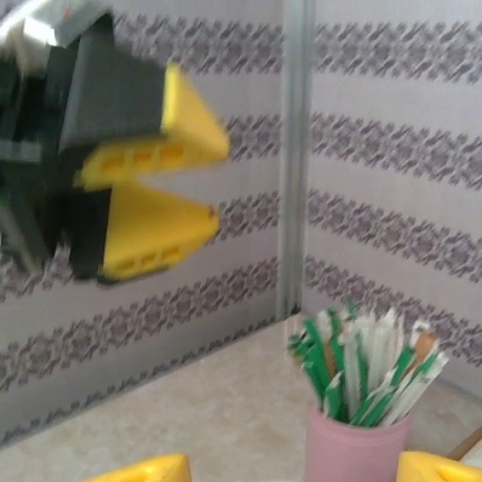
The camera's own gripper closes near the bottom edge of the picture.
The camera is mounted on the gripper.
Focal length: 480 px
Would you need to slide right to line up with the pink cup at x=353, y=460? yes
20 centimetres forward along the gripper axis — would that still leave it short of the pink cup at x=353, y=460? yes
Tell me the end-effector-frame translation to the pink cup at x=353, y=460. right by 6.0 centimetres; down by 27.3 centimetres; forward by 27.7 centimetres
